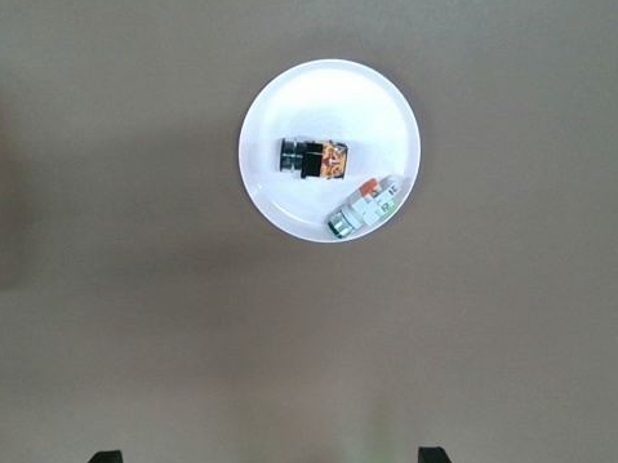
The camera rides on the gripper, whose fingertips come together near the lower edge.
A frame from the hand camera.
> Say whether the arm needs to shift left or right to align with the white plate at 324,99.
right
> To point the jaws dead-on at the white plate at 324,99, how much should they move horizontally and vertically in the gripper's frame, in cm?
right by 3.5 / up by 19.7
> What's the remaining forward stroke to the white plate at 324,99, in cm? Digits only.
36.1
